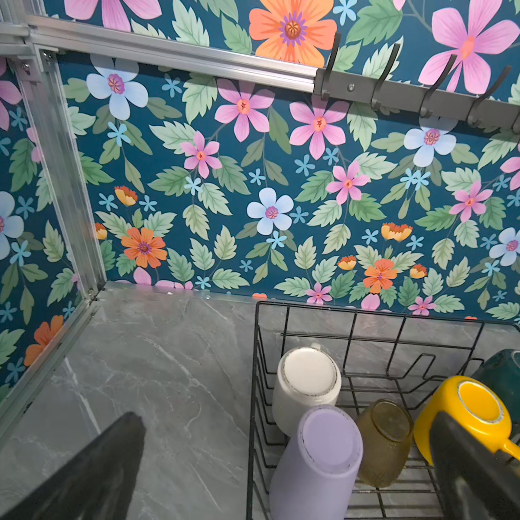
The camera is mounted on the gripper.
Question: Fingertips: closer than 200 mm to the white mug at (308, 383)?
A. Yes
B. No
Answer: B

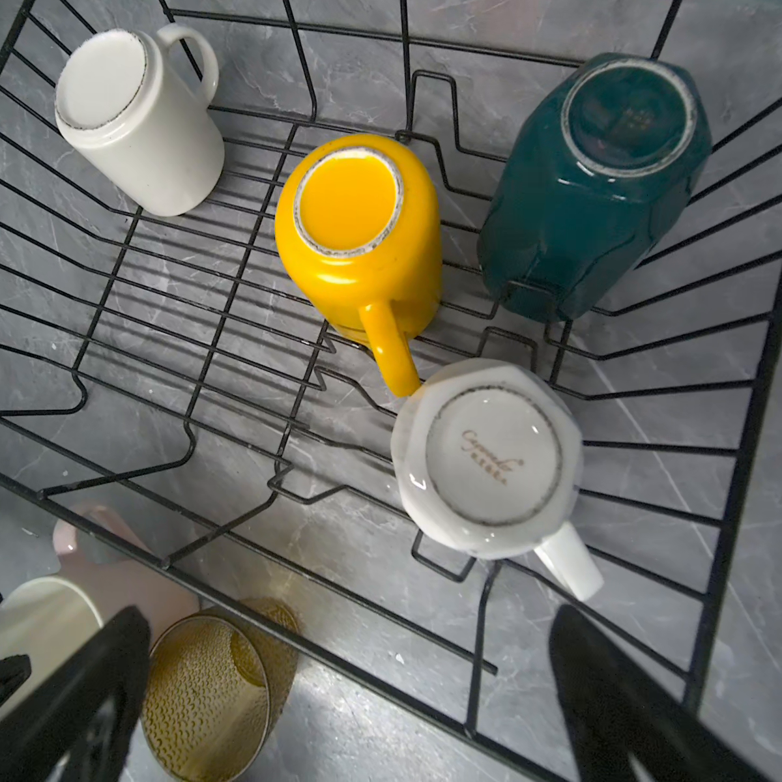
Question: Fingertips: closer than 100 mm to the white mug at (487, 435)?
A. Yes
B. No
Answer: A

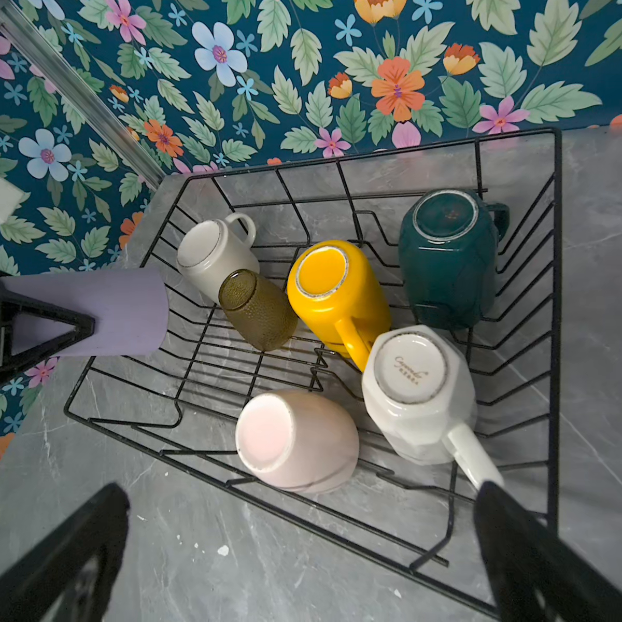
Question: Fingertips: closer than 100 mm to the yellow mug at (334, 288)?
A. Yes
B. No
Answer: B

